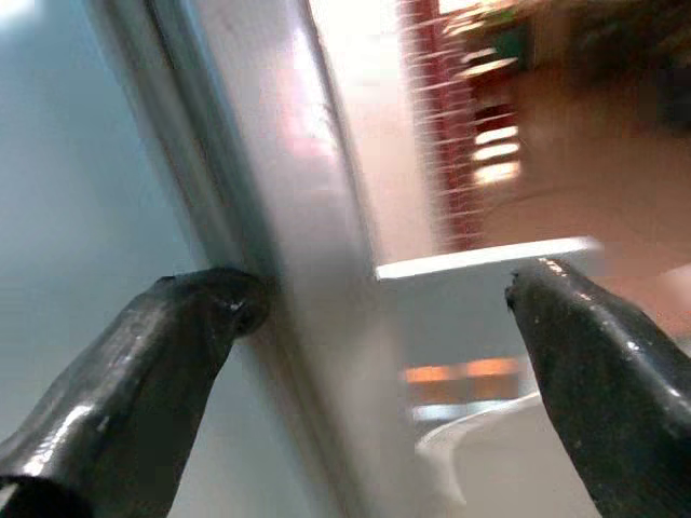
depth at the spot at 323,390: 0.115 metres
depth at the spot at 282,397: 0.110 metres
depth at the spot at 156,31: 0.078 metres
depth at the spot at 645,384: 0.060 metres
